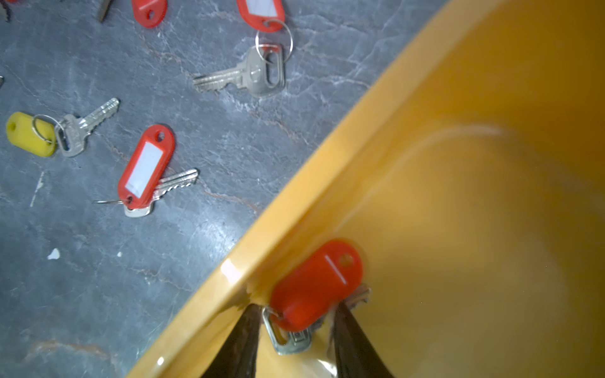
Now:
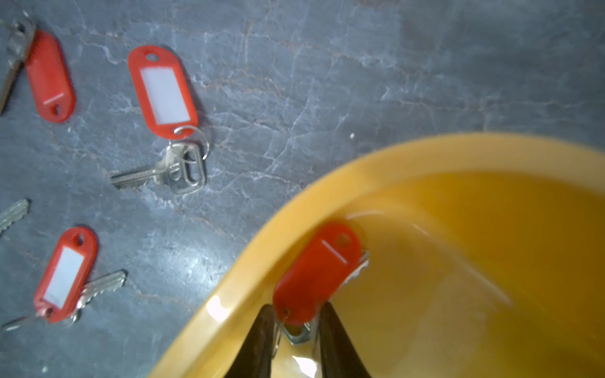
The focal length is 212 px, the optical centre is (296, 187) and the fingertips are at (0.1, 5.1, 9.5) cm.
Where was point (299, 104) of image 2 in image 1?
[393, 4]
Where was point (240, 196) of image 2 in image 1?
[318, 101]
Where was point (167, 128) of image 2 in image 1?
[258, 19]
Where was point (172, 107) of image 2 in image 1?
[261, 3]
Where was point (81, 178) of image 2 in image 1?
[165, 81]
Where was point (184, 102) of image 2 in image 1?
[272, 1]
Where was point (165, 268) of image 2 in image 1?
[235, 169]
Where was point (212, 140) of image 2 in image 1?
[295, 43]
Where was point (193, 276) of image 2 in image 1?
[261, 179]
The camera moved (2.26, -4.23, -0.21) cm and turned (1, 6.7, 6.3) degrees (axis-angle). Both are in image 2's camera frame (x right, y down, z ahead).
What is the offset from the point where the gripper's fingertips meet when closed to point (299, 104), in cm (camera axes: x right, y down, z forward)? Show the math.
Match in image 1: (393, 4)
Lens distortion: small
Without the rotation = (393, 4) rotated by (-1, -6.7, -6.3) degrees = (344, 10)
Disparity in y = 10 - 104 = -94 px
Pixels from centre = 10 - 187 = -177 px
Depth = (focal length · move down - pixels from centre · move ahead) / disparity = (212 · (-4.23) - (-177) · (-0.21)) / (-94) = (-896.76 - 37.17) / (-94) = -933.93 / (-94) = 9.9 cm
Right of the camera ≈ 0.2 cm
Down from the camera ≈ -3.7 cm
Offset = (right, down, depth) - fingertips = (0.2, -3.7, 9.9) - (0.1, 5.1, 9.5) = (0.1, -8.8, 0.4) cm
Is that point where the fingertips would close? no
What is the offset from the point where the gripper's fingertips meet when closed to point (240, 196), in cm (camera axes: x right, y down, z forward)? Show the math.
Match in image 1: (318, 101)
Lens distortion: small
Without the rotation = (318, 101) rotated by (-1, -6.7, -6.3) degrees = (284, 105)
Disparity in y = 105 - 196 = -91 px
Pixels from centre = 105 - 187 = -82 px
Depth = (focal length · move down - pixels from centre · move ahead) / disparity = (212 · (-4.23) - (-82) · (-0.21)) / (-91) = (-896.76 - 17.22) / (-91) = -913.98 / (-91) = 10.0 cm
Right of the camera = (x - centre x) · depth / focal length = (240 - 296) · 10.0 / 212 = -2.6 cm
Down from the camera = (y - centre y) · depth / focal length = (196 - 187) · 10.0 / 212 = 0.4 cm
Offset = (right, down, depth) - fingertips = (-2.6, 0.4, 10.0) - (0.1, 5.1, 9.5) = (-2.7, -4.7, 0.5) cm
Is that point where the fingertips would close? no
